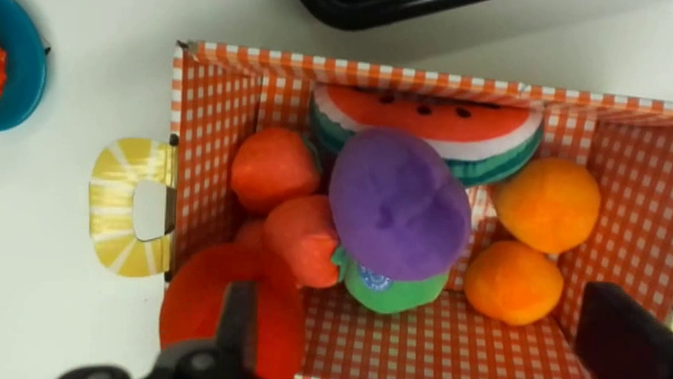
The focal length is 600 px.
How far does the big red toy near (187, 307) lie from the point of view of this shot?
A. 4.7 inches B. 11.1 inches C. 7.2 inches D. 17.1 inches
B
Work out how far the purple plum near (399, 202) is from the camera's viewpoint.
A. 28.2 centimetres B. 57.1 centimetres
A
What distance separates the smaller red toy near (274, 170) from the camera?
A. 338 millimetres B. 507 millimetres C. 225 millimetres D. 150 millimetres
A
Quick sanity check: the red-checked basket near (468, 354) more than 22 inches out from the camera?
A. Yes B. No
B
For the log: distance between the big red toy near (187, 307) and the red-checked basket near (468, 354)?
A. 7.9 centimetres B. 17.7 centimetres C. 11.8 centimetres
B
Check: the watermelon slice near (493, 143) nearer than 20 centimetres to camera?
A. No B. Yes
A
